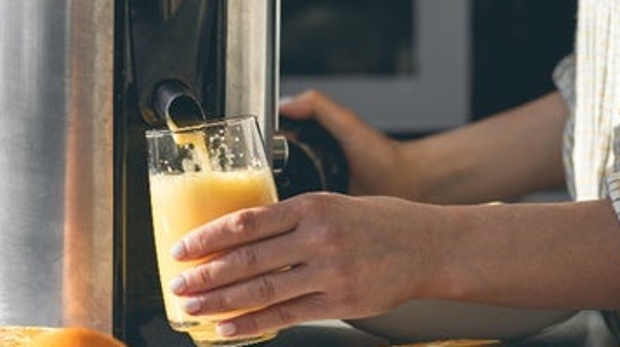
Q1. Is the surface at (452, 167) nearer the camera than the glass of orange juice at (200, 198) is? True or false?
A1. false

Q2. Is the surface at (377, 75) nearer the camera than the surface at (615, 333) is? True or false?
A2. false

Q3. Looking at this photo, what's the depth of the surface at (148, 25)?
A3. about 1.66 meters

